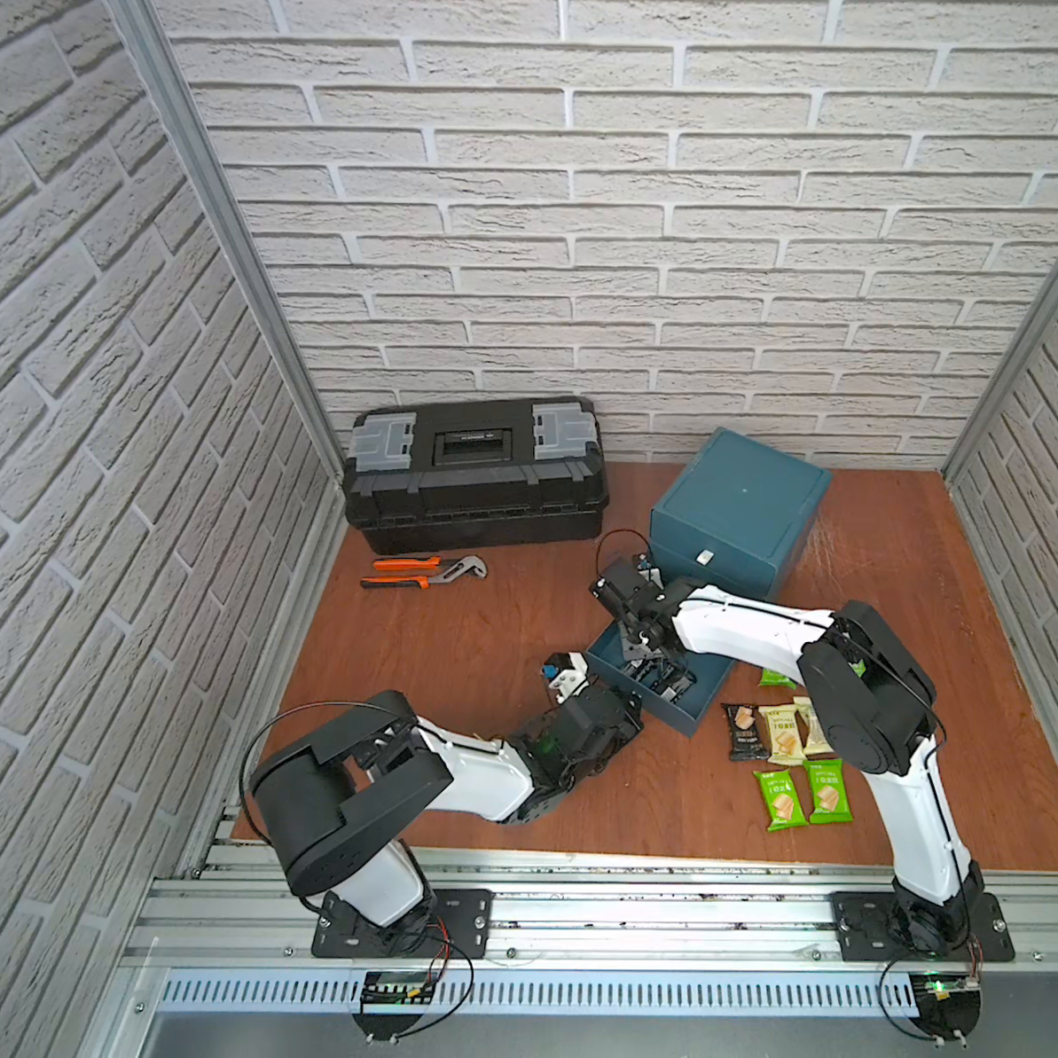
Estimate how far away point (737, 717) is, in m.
0.908
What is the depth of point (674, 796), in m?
0.858
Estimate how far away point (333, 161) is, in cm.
84.5
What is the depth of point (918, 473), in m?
1.245
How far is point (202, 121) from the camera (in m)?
0.808
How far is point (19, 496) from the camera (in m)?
0.588
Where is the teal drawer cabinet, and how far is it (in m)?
(740, 511), 0.878 m
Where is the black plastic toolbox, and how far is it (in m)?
(460, 474), 0.987 m
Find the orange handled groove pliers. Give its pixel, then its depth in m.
(434, 568), 1.073 m
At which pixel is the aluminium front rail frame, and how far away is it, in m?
(597, 953), 0.751 m
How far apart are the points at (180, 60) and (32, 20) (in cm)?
18.8
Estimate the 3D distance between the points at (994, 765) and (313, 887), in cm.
86.0
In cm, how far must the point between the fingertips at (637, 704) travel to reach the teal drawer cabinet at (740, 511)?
30.6
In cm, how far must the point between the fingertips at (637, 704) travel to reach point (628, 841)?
17.4
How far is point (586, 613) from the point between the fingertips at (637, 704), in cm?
19.0
